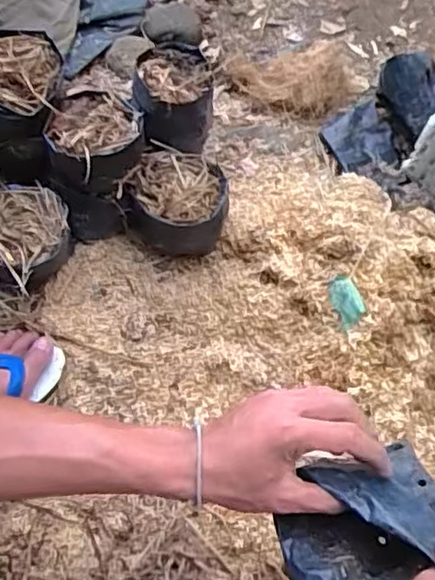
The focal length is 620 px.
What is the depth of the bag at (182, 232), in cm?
81.0
